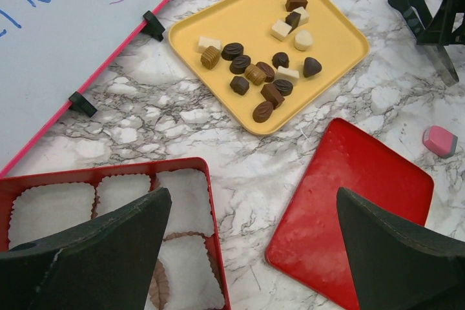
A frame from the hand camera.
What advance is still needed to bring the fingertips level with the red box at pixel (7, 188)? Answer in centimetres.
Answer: 7.4
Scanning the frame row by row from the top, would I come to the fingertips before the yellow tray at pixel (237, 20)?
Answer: no
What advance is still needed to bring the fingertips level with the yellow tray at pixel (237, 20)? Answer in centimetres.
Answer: 38.8
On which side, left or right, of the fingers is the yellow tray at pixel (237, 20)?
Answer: left
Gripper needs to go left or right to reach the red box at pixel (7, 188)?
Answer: left
